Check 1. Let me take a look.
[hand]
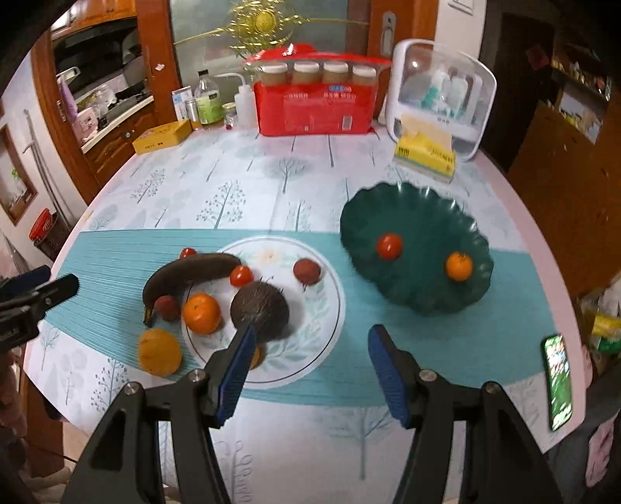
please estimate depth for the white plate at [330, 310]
268 mm

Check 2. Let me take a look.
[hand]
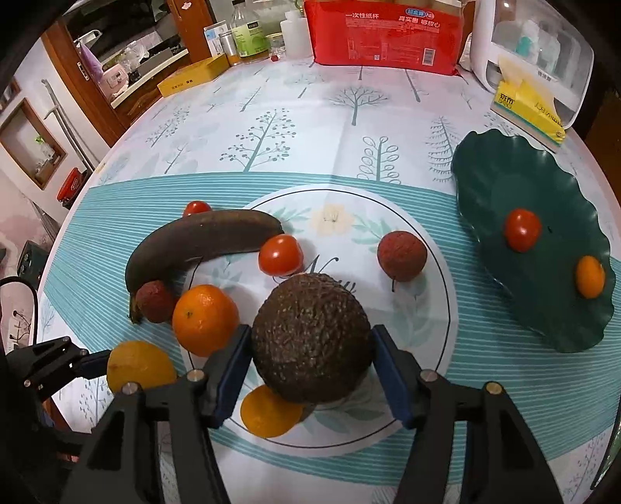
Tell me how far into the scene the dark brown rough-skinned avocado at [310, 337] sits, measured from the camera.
91 mm

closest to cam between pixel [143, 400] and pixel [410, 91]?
pixel [143, 400]

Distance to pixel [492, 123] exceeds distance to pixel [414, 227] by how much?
51 mm

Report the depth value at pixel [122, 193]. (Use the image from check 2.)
249 mm

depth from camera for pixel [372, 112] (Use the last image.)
235 mm

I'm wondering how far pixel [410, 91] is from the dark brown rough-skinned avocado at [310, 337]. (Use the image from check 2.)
364 mm

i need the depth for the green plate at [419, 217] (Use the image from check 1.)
349 mm

